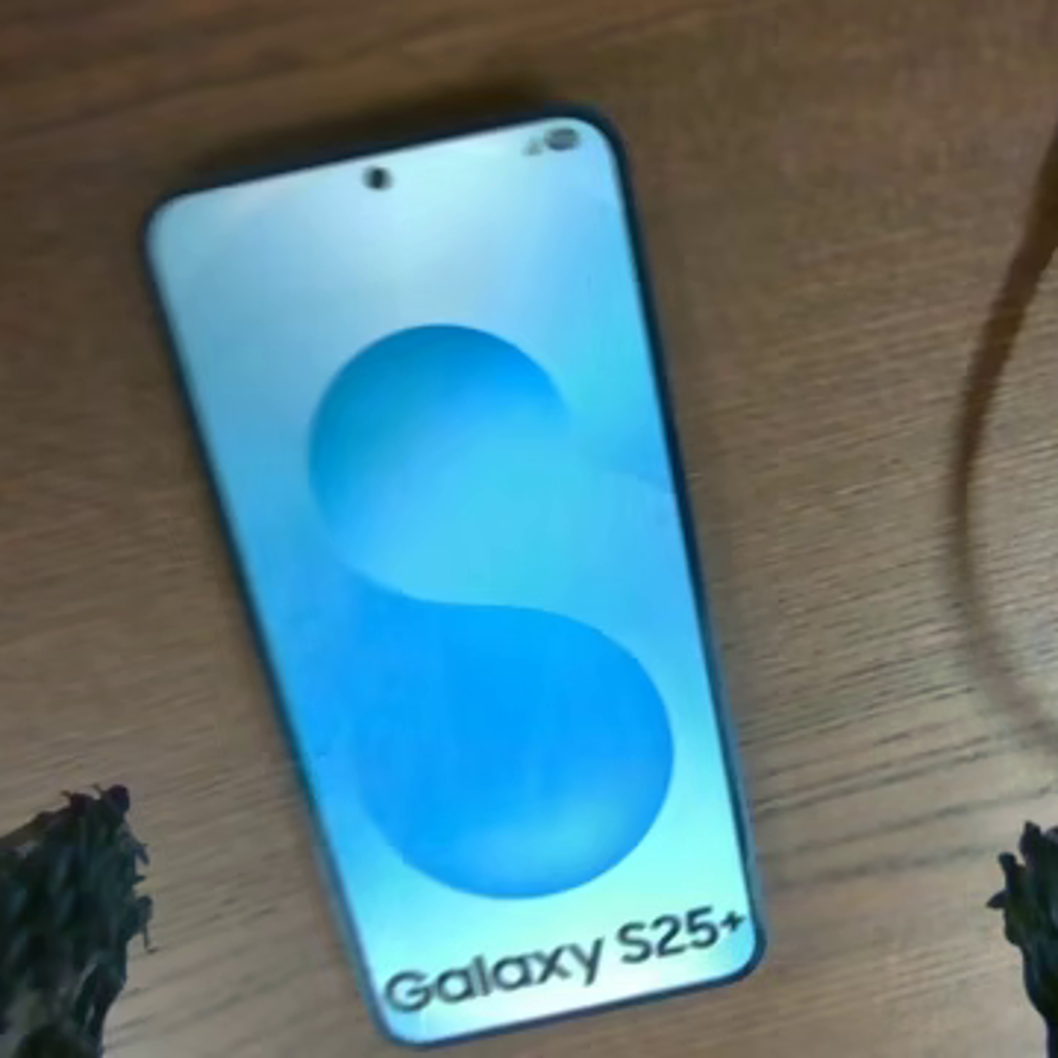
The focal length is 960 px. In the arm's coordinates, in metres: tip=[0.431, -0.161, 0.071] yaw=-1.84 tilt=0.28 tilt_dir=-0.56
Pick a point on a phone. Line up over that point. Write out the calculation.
Phone: at (404, 298)
Spot straight below the gripper: (552, 650)
Gap right in the image ≈ -0.024 m
Gap up in the image ≈ 0.059 m
Image right, in the arm's axes = (cos(yaw), sin(yaw)) = (cos(-1.84), sin(-1.84)) = (-0.266, -0.964)
Image up, in the arm's axes = (-sin(yaw), cos(yaw)) = (0.964, -0.266)
Move = gap right × image right + gap up × image up = -0.024 × (-0.266, -0.964) + 0.059 × (0.964, -0.266) = (0.063, 0.007) m
New position = tip + move = (0.431, -0.161) + (0.063, 0.007) = (0.494, -0.154) m
Length of the move = √(0.063² + 0.007²) = 0.063 m
Lined up before moving (within 0.02 m)? 0.063 ≥ 0.02, so no
